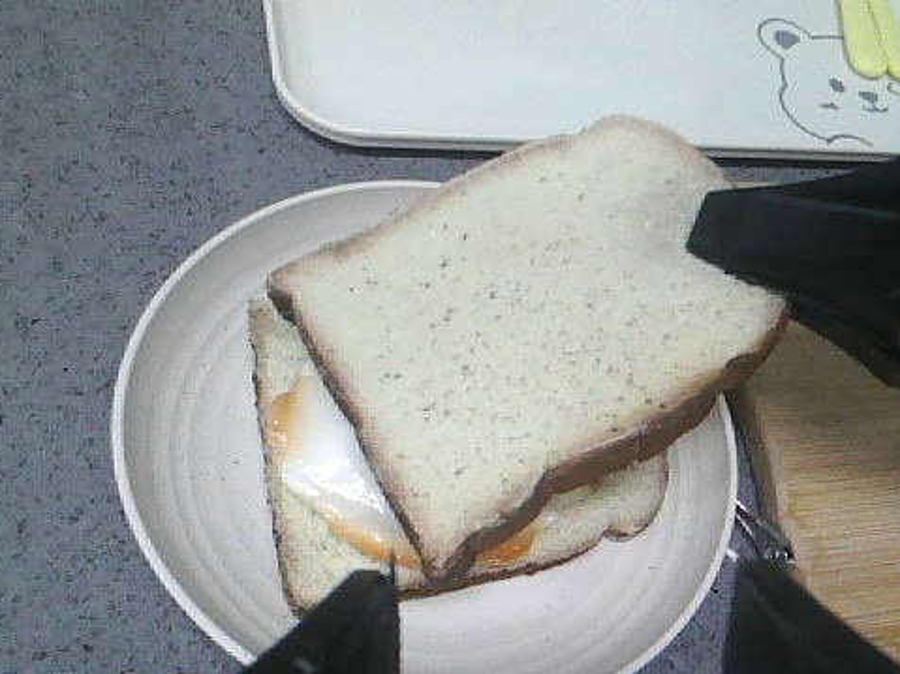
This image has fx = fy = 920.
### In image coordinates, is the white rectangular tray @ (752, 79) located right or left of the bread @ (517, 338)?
right

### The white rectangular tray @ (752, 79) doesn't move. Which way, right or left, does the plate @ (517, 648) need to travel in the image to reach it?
right

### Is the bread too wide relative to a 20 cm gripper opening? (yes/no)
No

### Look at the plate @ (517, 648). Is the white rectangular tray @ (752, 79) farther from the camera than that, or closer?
farther

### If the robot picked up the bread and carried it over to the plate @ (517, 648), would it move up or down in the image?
down

